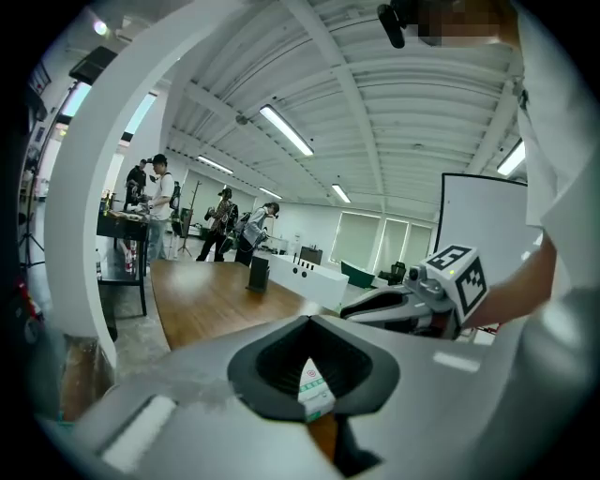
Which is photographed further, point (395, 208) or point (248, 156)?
point (395, 208)

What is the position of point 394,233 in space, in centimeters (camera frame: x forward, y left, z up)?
(401.0, -286.8, 26.7)

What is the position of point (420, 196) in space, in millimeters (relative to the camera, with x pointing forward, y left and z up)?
(2898, -2980, 1171)

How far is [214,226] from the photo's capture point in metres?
2.411

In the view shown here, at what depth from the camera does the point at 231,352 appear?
5.5 centimetres

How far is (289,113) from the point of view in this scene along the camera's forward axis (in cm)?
178.4

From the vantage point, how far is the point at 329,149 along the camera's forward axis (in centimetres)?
247.2

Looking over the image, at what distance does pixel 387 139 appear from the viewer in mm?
1731

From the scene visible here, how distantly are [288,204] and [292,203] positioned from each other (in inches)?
6.19

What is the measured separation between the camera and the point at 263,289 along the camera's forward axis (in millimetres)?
656

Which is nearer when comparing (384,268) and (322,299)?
(322,299)

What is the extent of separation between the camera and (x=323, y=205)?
4682 millimetres

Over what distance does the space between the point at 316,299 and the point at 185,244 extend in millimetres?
3080

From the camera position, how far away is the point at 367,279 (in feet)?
13.592

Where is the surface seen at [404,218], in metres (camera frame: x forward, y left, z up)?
(3.869, -3.187, 0.740)

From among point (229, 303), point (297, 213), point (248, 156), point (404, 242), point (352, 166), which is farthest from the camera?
point (297, 213)

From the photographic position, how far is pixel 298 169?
3.335 metres

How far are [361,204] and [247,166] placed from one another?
3.840 meters

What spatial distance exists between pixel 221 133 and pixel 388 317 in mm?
3776

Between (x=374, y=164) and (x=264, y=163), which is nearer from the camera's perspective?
(x=374, y=164)

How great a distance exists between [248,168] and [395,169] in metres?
4.050

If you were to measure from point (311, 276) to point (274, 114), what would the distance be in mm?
2453

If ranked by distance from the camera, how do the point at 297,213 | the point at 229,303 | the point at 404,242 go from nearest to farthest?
the point at 229,303
the point at 404,242
the point at 297,213
